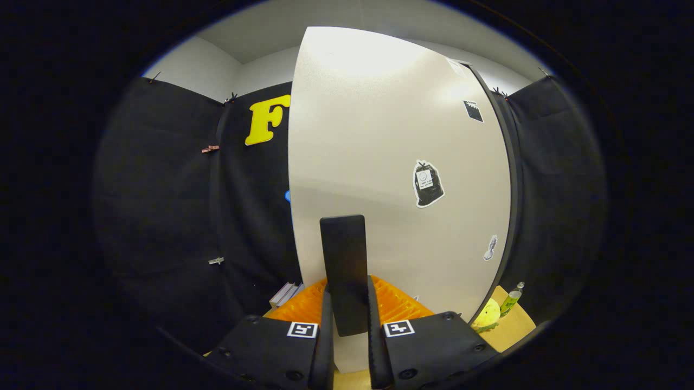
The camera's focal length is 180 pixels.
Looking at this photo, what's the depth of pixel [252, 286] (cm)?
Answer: About 78.9 cm
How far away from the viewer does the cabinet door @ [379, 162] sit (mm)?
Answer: About 146 mm
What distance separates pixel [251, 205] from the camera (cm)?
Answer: About 80.0 cm
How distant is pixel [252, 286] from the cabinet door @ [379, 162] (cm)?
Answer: About 104.6 cm
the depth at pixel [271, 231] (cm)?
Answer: About 80.7 cm
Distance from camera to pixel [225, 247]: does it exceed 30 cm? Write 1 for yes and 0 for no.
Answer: 1
